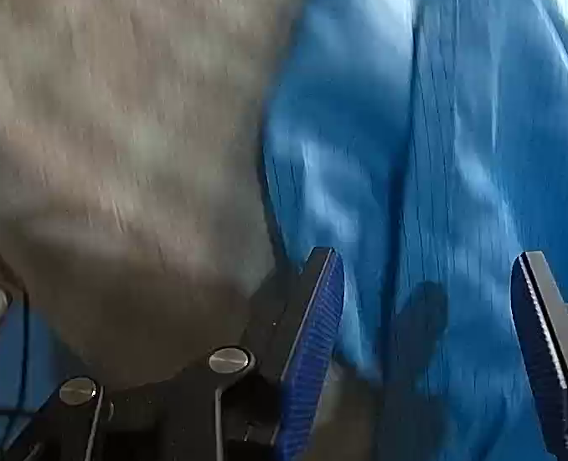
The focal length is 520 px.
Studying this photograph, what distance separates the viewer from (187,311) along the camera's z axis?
159 mm

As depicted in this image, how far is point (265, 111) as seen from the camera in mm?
182

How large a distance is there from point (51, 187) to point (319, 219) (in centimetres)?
8.8

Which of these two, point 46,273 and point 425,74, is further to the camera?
point 425,74

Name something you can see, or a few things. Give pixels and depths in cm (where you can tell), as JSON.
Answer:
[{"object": "blue garment", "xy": [549, 107]}, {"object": "padded desk", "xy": [105, 40], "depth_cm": 16.1}]

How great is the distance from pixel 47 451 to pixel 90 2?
14.1cm

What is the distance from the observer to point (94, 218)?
15.2 centimetres

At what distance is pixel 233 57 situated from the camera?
0.182 m

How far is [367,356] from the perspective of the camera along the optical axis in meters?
0.174

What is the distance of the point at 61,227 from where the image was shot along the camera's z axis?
147 mm

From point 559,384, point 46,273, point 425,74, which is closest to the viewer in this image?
point 559,384

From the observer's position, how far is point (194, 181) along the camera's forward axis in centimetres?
16.8

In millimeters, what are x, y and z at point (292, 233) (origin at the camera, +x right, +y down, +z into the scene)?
(3, 1, 172)

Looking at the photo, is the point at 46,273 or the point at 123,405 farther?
the point at 46,273

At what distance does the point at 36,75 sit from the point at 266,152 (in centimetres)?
8.3

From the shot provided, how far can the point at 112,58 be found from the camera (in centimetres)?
16.1

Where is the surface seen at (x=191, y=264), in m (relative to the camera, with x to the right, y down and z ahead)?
(-0.030, 0.011, 0.163)

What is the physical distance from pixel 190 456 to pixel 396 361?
11.0cm
